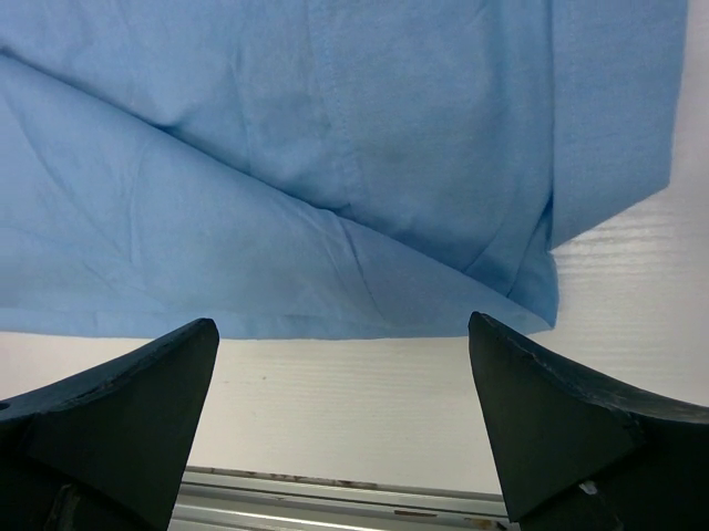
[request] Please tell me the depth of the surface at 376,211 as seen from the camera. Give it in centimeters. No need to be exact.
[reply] Close to 21 cm.
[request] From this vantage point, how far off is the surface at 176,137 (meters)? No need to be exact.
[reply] 0.23 m.
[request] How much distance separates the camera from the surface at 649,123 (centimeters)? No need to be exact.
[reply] Around 16 cm.
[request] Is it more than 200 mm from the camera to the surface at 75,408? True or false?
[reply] false
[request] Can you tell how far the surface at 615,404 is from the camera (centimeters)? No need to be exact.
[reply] The depth is 7 cm.
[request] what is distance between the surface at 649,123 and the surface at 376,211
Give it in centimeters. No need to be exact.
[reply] Best guess: 12 cm.
